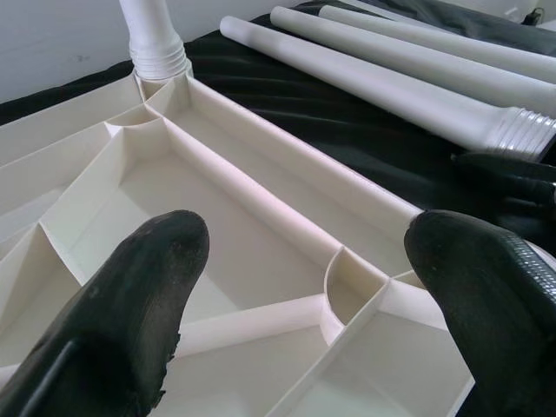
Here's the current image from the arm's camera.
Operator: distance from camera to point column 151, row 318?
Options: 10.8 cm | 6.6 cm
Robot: 6.6 cm
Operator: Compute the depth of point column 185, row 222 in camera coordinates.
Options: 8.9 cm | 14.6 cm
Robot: 8.9 cm
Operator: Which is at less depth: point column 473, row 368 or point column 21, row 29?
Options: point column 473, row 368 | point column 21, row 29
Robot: point column 473, row 368
